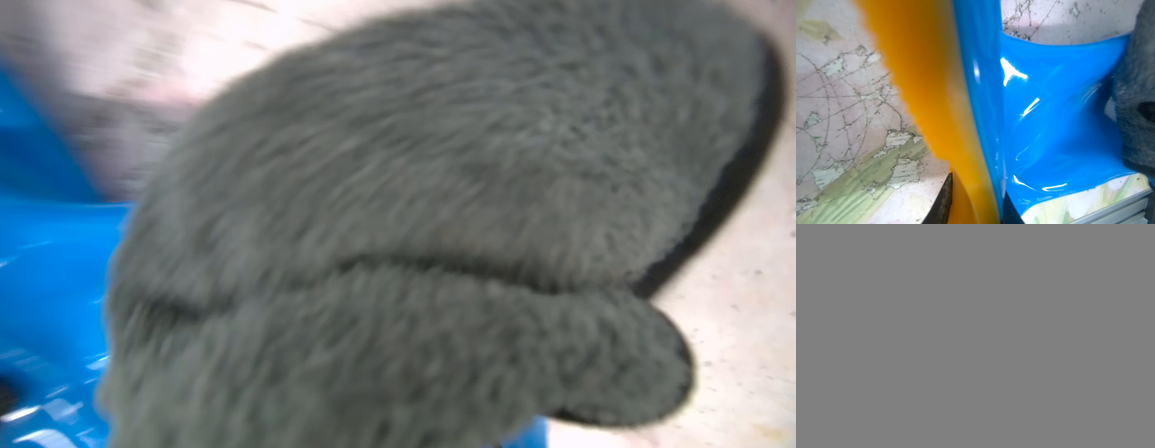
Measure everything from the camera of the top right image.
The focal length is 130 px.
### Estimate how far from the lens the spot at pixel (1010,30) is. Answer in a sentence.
The z-distance from the camera to the spot at pixel (1010,30) is 115 millimeters.

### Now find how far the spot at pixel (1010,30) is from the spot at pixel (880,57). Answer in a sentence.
The Euclidean distance from the spot at pixel (880,57) to the spot at pixel (1010,30) measures 110 millimeters.

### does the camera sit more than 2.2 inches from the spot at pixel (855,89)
yes

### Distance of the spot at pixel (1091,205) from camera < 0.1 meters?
no

